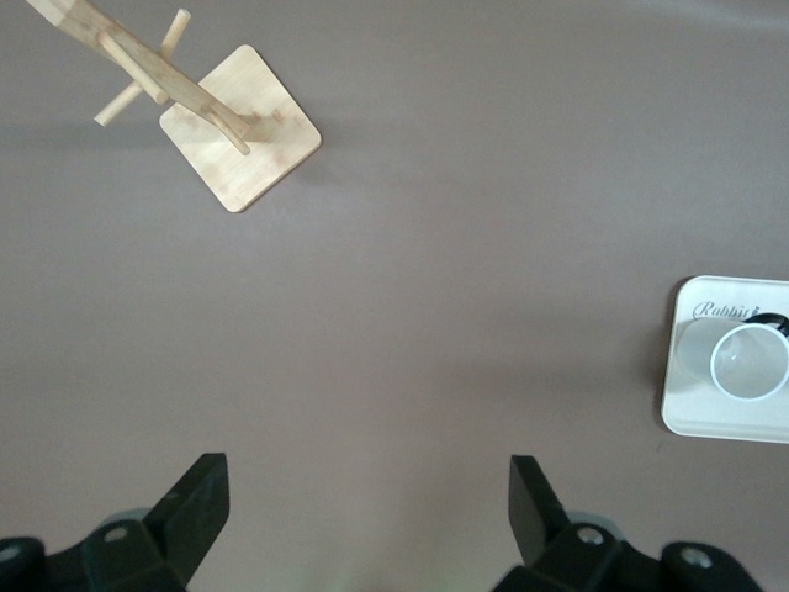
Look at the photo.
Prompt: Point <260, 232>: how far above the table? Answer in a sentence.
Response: Its height is 0.000 m.

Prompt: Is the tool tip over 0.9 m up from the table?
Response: no

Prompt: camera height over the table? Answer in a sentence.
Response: It's 0.651 m up.

